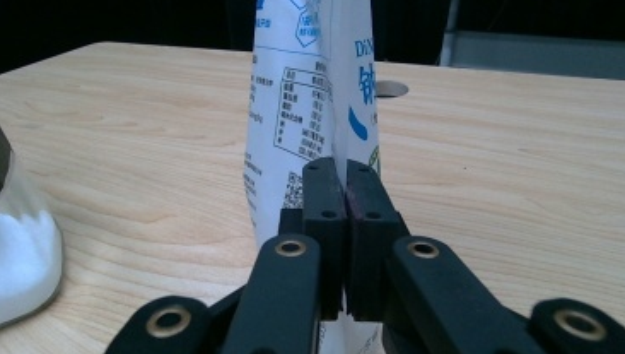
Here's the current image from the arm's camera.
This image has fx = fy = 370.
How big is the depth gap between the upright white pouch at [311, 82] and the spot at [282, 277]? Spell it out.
Fifty-five millimetres
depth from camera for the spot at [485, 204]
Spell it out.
Two hundred thirty-four millimetres
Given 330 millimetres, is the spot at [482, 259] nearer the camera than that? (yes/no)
Yes
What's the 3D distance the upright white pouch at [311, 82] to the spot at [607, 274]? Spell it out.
One hundred seventy-eight millimetres
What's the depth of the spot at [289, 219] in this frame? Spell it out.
Ninety-three millimetres
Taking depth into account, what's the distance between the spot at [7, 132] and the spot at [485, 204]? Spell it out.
Four hundred forty-two millimetres
